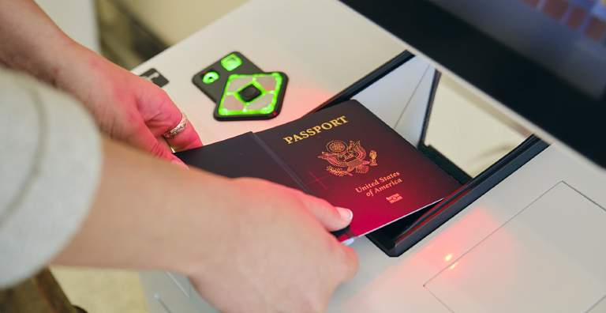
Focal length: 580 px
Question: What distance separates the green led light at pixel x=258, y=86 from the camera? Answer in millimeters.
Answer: 537 mm

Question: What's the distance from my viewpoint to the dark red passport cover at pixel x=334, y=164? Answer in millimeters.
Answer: 426 mm

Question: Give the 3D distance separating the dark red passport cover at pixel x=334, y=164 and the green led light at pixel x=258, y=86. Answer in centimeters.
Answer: 14.6 cm

